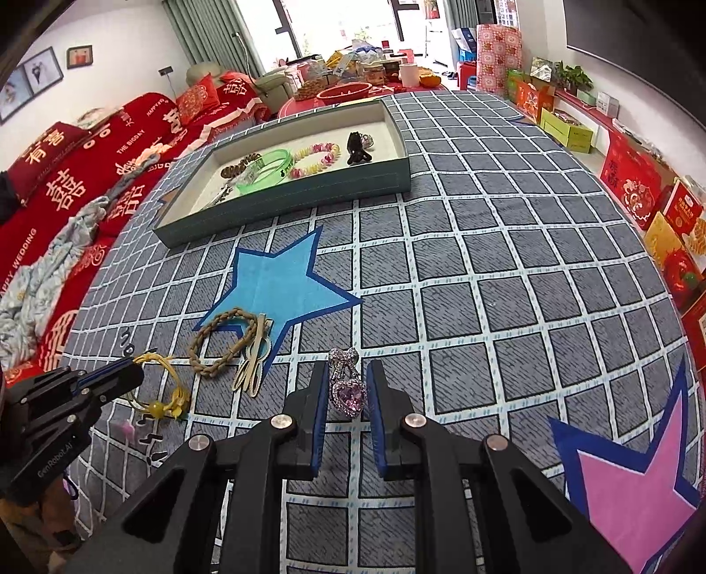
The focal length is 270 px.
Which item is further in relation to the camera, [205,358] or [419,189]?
[419,189]

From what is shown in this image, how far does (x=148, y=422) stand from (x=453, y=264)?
262mm

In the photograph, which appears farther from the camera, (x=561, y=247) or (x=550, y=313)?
(x=561, y=247)

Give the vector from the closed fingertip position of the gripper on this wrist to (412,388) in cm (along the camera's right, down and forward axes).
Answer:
(3.5, 1.0, 0.8)

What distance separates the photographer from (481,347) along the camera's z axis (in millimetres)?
140

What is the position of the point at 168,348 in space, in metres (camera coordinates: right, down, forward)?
(-0.152, 0.040, 0.195)

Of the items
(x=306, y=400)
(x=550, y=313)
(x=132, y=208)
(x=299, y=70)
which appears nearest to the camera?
(x=306, y=400)

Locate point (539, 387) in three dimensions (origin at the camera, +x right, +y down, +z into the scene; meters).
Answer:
(0.107, 0.047, 0.117)

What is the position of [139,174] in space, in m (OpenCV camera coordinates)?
(-1.037, -0.642, 0.957)

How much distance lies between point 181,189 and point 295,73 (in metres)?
1.26

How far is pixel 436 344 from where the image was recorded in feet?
0.49

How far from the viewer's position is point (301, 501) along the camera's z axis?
0.375 ft

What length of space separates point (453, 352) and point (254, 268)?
16.7cm

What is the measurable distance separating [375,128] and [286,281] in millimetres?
272

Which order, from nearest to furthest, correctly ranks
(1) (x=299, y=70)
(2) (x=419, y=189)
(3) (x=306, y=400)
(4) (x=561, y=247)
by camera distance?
(3) (x=306, y=400) < (4) (x=561, y=247) < (2) (x=419, y=189) < (1) (x=299, y=70)

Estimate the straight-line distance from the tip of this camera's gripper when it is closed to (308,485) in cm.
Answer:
6.4

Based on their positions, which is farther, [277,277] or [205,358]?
[277,277]

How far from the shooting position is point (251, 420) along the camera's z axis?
0.484ft

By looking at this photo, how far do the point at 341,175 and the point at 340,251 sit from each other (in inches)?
2.71

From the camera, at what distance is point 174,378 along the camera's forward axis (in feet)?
0.53

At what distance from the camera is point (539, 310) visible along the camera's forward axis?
141 millimetres

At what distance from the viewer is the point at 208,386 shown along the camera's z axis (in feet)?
0.55

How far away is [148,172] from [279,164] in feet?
3.82

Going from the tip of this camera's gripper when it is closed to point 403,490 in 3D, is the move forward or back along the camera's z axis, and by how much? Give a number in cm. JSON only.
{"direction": "back", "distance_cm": 2.1}

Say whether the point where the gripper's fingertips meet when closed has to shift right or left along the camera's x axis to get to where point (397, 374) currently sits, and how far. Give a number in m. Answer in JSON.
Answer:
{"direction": "right", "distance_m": 0.028}

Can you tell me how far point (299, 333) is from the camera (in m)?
0.17

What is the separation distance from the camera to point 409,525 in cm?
9.7
